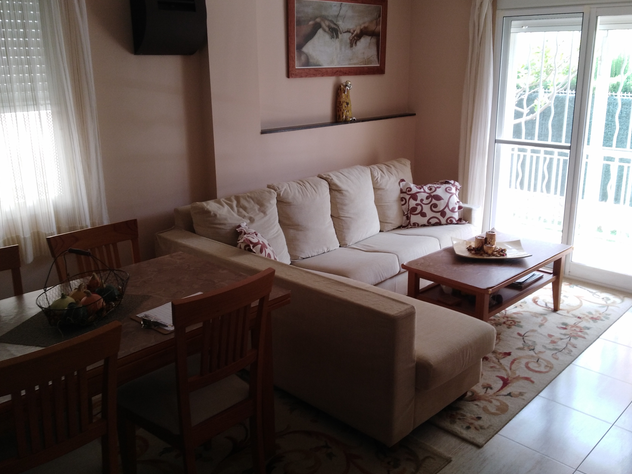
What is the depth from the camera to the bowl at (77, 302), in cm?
219.5
